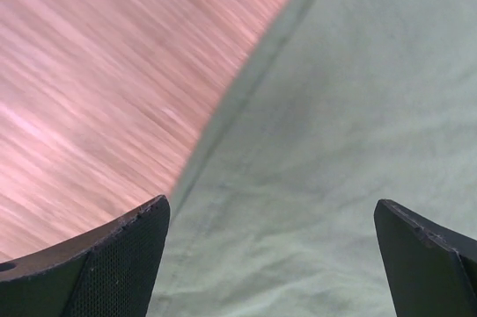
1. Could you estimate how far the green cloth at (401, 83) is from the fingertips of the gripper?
It measures 12.6cm.
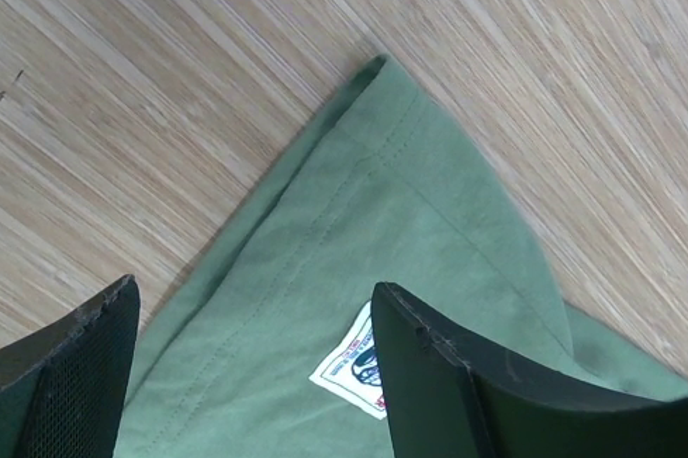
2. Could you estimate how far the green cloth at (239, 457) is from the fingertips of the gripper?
It measures 10.5cm.
